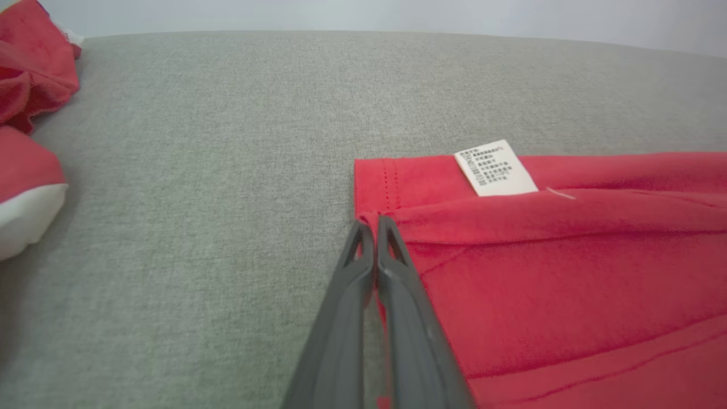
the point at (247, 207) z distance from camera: 4.9 inches
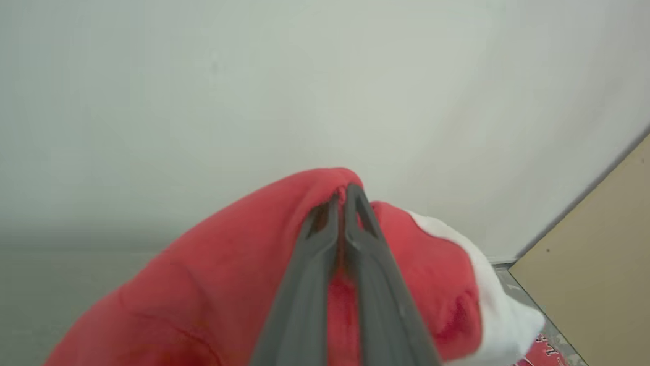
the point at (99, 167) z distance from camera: 17.7 inches
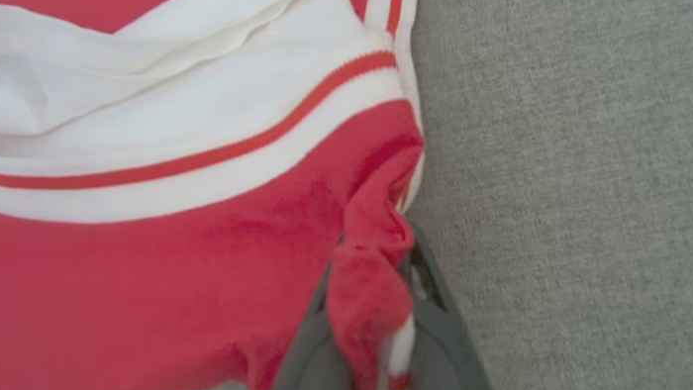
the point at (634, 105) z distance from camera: 5.4 inches
